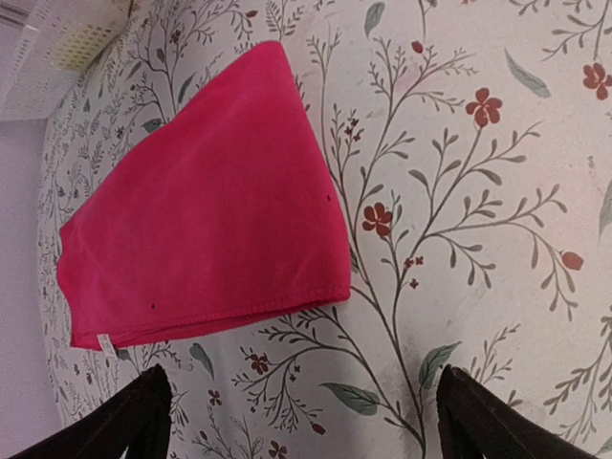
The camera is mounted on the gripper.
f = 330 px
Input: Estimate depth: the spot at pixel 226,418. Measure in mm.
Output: about 183mm
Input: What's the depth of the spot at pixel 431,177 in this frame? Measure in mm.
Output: about 138mm
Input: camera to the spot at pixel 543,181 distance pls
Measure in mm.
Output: about 112mm
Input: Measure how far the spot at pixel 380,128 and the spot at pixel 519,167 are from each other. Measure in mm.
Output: about 69mm
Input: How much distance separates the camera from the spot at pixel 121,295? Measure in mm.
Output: about 224mm
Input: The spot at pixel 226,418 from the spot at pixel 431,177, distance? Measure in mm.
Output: about 188mm
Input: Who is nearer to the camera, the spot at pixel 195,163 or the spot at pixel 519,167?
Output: the spot at pixel 519,167
